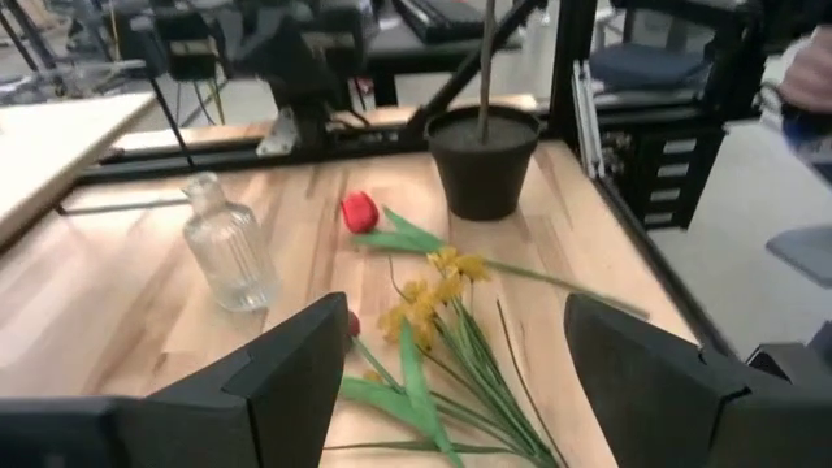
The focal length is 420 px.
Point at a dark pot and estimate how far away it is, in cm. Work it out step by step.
Position in the image: (484, 163)
Opposite edges: (436, 163), (528, 163)
Span in pixels = 528 - 436 = 92 px
Actual span ≈ 9.5 cm
Distance = focal length × actual span / span in pixels = 420 × 9.5 / 92 = 43.4 cm
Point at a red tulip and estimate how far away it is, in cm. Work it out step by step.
Position in the image: (359, 212)
Opposite edges: (360, 191), (360, 233)
Span in pixels = 233 - 191 = 42 px
Actual span ≈ 4.6 cm
Distance = focal length × actual span / span in pixels = 420 × 4.6 / 42 = 46.0 cm
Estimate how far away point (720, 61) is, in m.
0.568
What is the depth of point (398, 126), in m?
0.638
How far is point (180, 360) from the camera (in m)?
0.363
